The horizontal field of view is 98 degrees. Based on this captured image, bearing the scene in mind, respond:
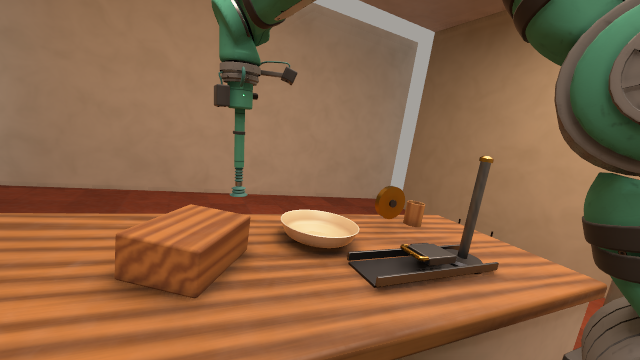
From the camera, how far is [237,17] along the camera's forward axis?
1.434 feet

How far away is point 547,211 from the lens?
3.308m

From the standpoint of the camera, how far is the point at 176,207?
357.7 centimetres

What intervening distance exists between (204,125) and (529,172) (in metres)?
4.504

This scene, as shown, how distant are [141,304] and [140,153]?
4.233m

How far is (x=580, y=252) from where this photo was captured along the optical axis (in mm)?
3017

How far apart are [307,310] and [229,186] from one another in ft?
14.344

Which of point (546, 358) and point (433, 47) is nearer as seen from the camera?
point (546, 358)

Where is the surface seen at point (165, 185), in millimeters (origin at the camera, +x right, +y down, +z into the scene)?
(-2320, 83, 4200)

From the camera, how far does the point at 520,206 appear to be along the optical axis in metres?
3.571

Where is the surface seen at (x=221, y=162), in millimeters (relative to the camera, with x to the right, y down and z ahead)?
(-1576, -280, 4474)

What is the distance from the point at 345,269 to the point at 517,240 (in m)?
3.858

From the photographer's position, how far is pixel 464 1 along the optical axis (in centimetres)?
383.3

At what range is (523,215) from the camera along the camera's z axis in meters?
3.534

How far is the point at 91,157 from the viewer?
374.5cm

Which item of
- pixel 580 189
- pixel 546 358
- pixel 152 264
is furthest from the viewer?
pixel 580 189

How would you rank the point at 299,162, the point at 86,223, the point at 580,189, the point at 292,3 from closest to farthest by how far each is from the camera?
the point at 292,3 < the point at 86,223 < the point at 580,189 < the point at 299,162

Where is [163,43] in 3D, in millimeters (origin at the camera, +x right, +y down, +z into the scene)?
(-2135, -1862, 3814)

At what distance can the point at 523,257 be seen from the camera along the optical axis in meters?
0.943

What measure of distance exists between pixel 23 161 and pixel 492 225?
20.132ft

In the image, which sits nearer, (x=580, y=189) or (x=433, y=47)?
(x=580, y=189)

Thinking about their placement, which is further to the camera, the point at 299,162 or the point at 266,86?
the point at 299,162

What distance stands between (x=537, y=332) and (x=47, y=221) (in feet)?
4.156
